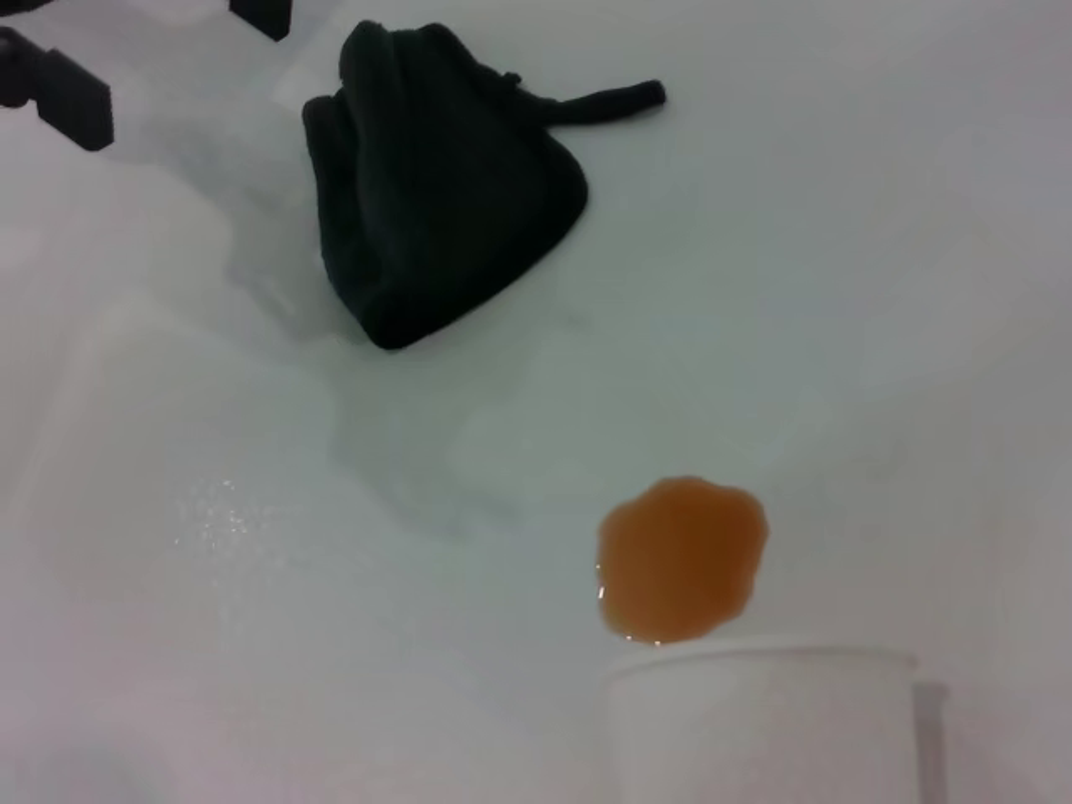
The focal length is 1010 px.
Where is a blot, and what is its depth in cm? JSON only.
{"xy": [682, 545], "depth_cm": 28.7}
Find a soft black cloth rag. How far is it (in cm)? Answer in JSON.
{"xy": [448, 188], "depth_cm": 35.6}
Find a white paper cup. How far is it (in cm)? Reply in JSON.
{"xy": [716, 707], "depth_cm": 22.3}
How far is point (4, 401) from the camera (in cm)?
36.5
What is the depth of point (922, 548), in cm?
27.6
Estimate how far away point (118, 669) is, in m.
0.30
